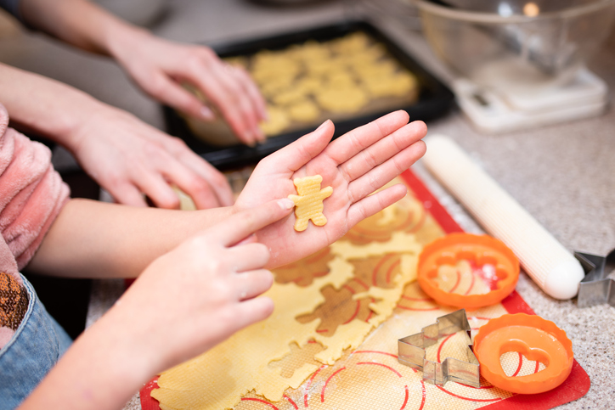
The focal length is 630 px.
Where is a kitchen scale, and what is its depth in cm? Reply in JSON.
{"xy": [530, 102], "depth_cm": 80.1}
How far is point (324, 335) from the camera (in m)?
0.582
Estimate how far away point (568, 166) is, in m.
0.748
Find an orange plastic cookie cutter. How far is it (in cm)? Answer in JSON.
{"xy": [527, 345], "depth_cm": 53.8}
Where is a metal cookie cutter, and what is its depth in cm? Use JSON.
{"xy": [449, 364], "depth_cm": 52.3}
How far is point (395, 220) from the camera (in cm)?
69.9
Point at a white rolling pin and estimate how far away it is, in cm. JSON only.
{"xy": [504, 218], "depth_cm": 64.1}
